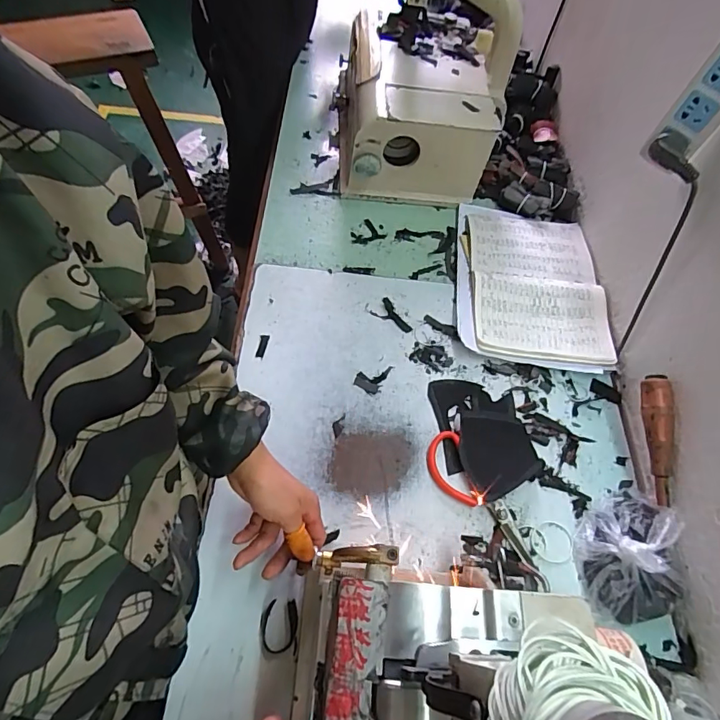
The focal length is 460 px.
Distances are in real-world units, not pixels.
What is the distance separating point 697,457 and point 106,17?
1391 millimetres

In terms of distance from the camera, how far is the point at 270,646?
465 mm

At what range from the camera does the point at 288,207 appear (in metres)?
0.774

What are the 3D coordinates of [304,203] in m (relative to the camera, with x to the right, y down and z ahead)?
(-0.093, -0.261, 0.773)

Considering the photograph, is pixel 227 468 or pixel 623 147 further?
pixel 623 147

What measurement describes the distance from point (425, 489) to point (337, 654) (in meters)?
0.241

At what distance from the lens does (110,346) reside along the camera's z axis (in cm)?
26.7

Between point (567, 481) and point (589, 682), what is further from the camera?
point (567, 481)

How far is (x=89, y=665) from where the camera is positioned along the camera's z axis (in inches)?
10.35

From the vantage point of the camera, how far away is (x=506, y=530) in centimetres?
54.5

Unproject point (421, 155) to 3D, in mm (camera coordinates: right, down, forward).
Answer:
(99, -329, 744)

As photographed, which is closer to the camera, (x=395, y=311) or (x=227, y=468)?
(x=227, y=468)

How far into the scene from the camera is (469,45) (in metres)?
0.802

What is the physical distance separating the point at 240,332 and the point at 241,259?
924 mm

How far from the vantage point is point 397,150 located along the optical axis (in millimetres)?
759

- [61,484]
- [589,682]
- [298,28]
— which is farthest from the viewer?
[298,28]

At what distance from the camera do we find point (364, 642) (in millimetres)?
356

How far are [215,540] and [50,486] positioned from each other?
0.302 metres

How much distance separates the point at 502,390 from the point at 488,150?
0.377m

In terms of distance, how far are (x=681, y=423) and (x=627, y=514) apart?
0.125 metres

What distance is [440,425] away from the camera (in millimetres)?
611

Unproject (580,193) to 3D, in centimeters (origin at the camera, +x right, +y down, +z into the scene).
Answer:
(38.6, -29.1, 80.9)

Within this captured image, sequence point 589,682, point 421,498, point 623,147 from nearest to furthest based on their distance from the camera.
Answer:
point 589,682 → point 421,498 → point 623,147
